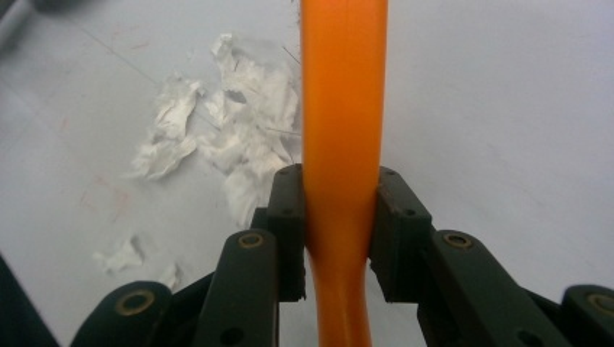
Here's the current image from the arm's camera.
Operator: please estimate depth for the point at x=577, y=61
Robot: Depth: 18.3 centimeters.
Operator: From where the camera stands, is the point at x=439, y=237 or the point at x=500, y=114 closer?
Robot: The point at x=439, y=237 is closest.
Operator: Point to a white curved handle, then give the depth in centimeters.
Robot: This photo doesn't show any white curved handle.
